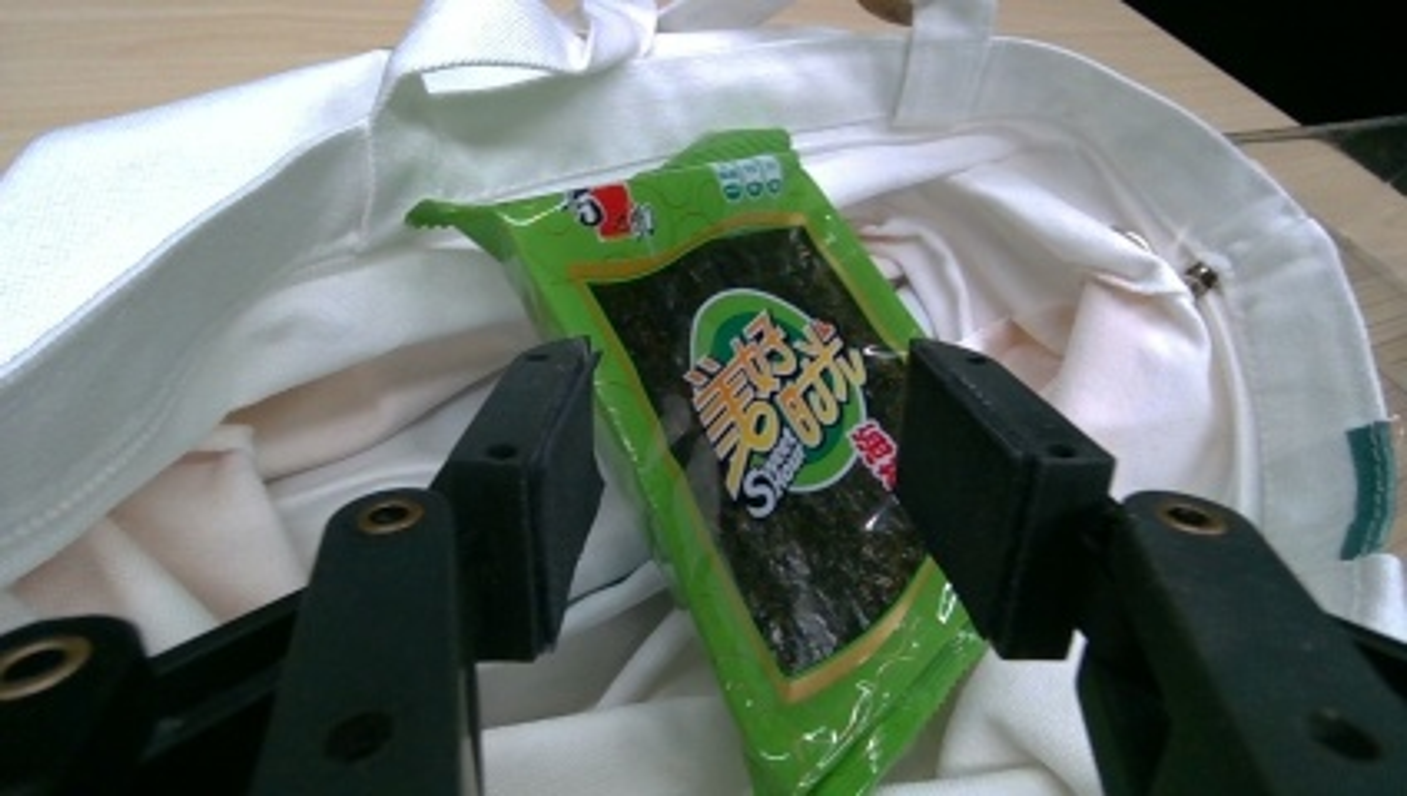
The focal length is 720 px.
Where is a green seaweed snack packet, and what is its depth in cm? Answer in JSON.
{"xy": [695, 263], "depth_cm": 16.4}
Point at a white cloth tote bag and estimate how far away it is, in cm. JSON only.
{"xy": [260, 339], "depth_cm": 13.8}
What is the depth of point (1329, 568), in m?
0.14
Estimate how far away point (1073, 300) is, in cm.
23.5
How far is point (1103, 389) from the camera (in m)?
0.21
